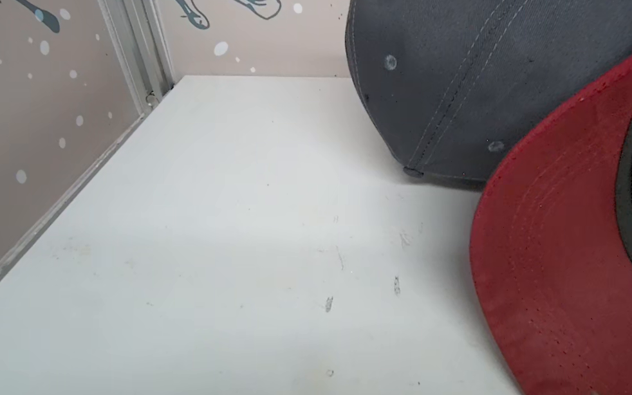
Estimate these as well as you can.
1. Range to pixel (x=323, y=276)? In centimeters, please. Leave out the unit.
25.9
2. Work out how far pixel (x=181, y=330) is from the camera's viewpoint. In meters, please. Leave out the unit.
0.245
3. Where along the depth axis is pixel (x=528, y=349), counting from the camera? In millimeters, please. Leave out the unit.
192
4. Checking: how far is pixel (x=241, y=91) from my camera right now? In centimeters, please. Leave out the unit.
44.7
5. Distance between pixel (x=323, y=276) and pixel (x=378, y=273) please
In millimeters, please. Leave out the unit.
32
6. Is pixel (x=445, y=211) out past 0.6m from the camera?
nope
